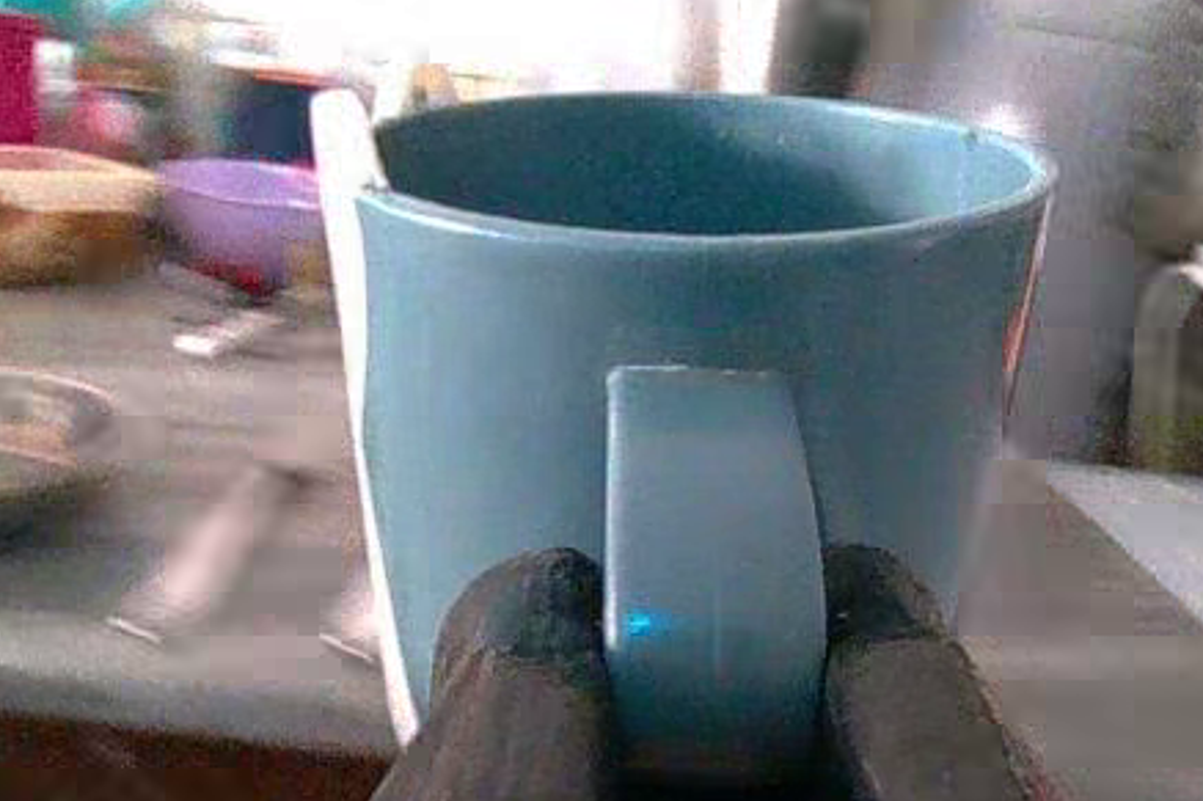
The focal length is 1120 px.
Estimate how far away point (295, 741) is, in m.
0.31
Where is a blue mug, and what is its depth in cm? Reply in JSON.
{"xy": [689, 411], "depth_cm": 8.6}
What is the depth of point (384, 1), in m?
0.85
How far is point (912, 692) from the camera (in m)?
0.07
